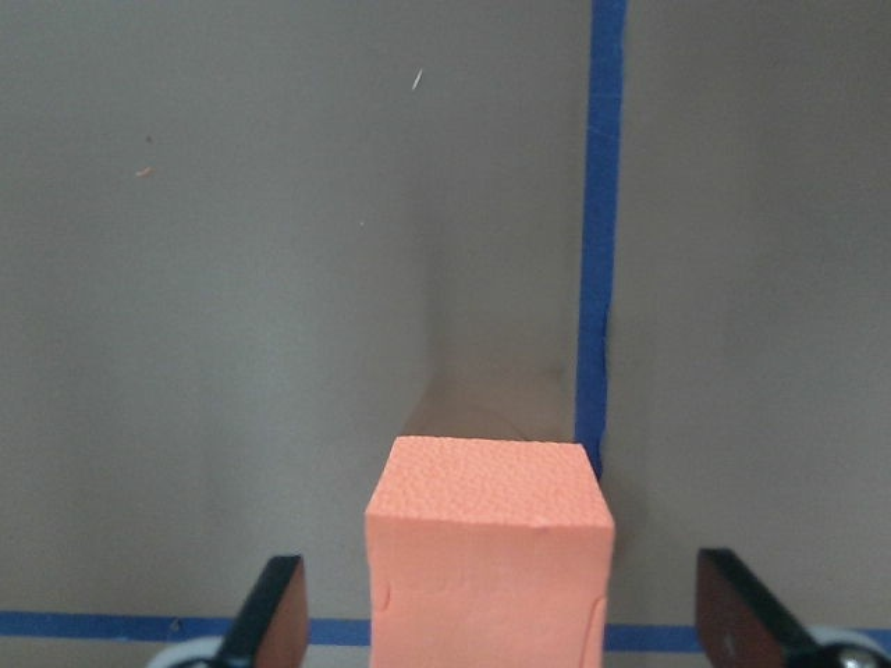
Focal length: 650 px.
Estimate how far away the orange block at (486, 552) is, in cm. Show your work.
Actual size ≈ 5.6 cm
Opposite edges: (368, 552), (611, 552)
Apparent size = 611 − 368 = 243 px
Depth = focal length × actual size / apparent size = 650 × 5.6 / 243 = 15.0 cm
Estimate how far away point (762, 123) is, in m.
0.186
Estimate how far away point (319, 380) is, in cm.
20.4
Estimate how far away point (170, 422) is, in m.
0.209
